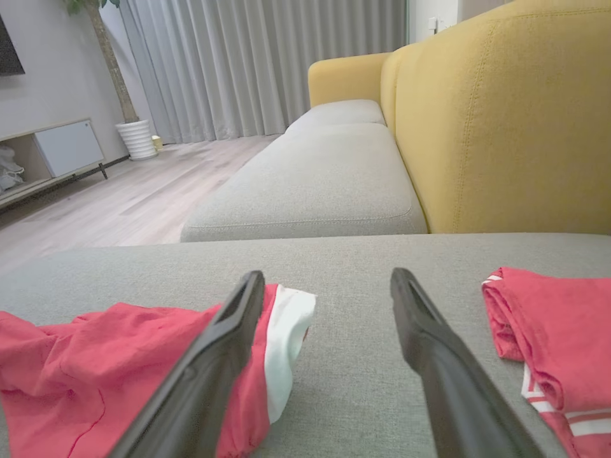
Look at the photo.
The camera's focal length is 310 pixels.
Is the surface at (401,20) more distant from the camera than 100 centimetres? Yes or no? yes
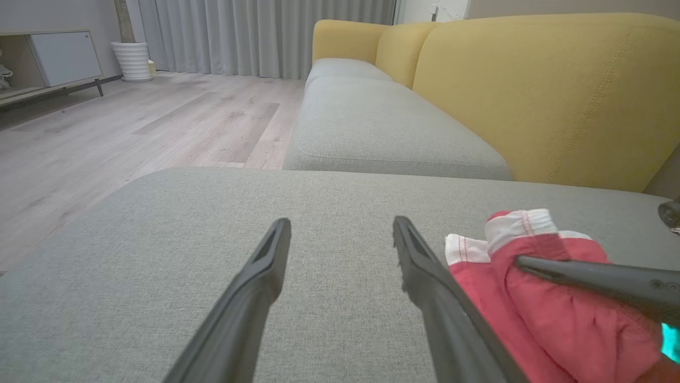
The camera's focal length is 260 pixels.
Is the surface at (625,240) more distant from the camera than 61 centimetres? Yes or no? no
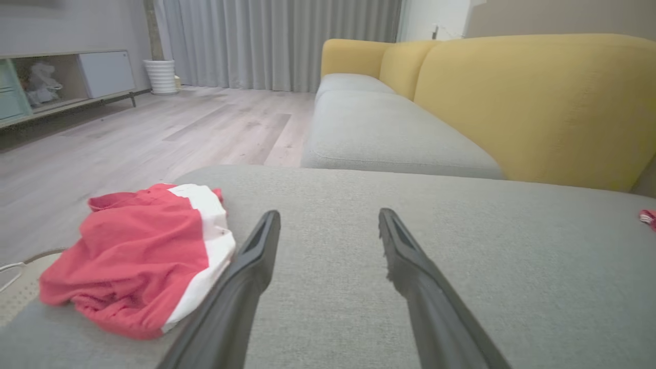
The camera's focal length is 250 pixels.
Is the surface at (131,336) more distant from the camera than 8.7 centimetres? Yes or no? yes
